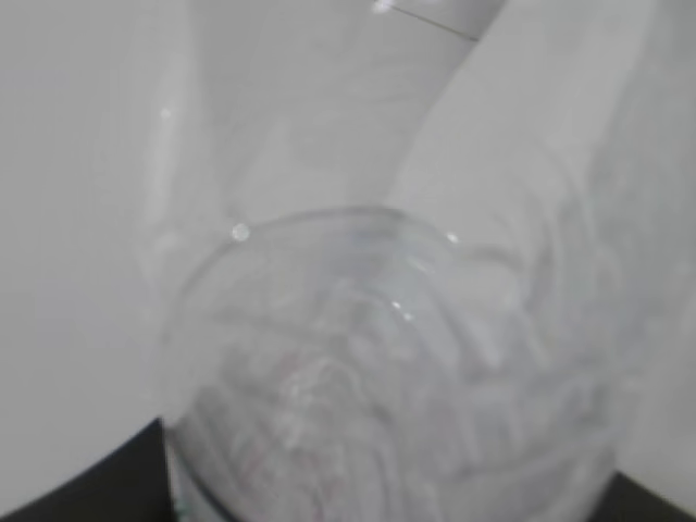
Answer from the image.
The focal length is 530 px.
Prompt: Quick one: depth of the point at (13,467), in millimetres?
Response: 256 millimetres

